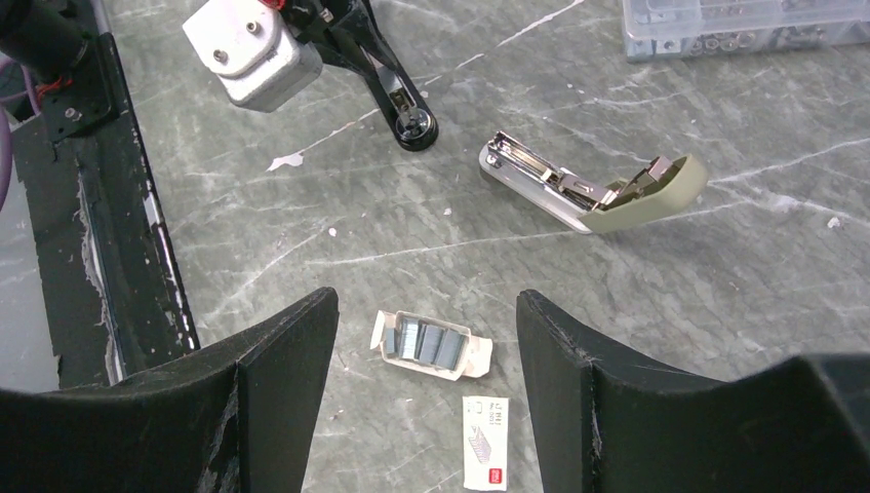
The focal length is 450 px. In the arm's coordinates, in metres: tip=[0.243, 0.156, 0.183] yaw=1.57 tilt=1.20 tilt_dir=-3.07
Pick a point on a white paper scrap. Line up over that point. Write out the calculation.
White paper scrap: at (484, 418)
Where the gripper would land: (476, 348)
Offset right in the picture ≈ 0.006 m
Offset up in the picture ≈ -0.045 m
Picture right, in the arm's axes = (cos(yaw), sin(yaw)) = (cos(1.57), sin(1.57)) = (0.001, 1.000)
Picture up, in the arm's axes = (-sin(yaw), cos(yaw)) = (-1.000, 0.001)
Move = offset right × picture right + offset up × picture up = 0.006 × (0.001, 1.000) + (-0.045) × (-1.000, 0.001) = (0.045, 0.006) m
New position = tip + move = (0.243, 0.156) + (0.045, 0.006) = (0.288, 0.162) m
Length of the move = √(0.045² + 0.006²) = 0.045 m
Lined up to begin with (within 0.02 m)? 0.045 ≥ 0.02, so no
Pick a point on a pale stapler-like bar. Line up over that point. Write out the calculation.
Pale stapler-like bar: at (596, 207)
Where the gripper would land: (476, 348)
Offset right in the picture ≈ 0.083 m
Offset up in the picture ≈ 0.084 m
Picture right, in the arm's axes = (cos(yaw), sin(yaw)) = (cos(1.57), sin(1.57)) = (0.001, 1.000)
Picture up, in the arm's axes = (-sin(yaw), cos(yaw)) = (-1.000, 0.001)
Move = offset right × picture right + offset up × picture up = 0.083 × (0.001, 1.000) + 0.084 × (-1.000, 0.001) = (-0.084, 0.083) m
New position = tip + move = (0.243, 0.156) + (-0.084, 0.083) = (0.159, 0.239) m
Length of the move = √((-0.084)² + 0.083²) = 0.118 m
Lined up to begin with (within 0.02 m)? 0.118 ≥ 0.02, so no
